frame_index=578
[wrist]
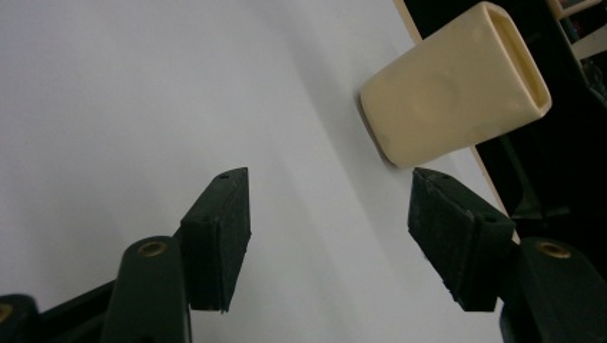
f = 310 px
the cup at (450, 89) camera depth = 20.8 centimetres
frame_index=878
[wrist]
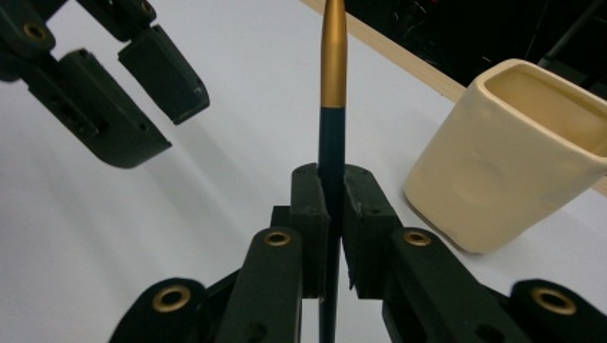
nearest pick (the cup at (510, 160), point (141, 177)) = the cup at (510, 160)
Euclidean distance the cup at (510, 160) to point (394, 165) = 11.4 centimetres
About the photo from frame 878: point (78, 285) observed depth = 16.9 centimetres
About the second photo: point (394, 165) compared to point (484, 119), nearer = point (484, 119)
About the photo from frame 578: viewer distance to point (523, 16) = 134.4 centimetres
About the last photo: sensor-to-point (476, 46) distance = 169.5 centimetres
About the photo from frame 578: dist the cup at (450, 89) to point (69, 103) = 21.4 centimetres
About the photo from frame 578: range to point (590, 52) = 106.6 centimetres
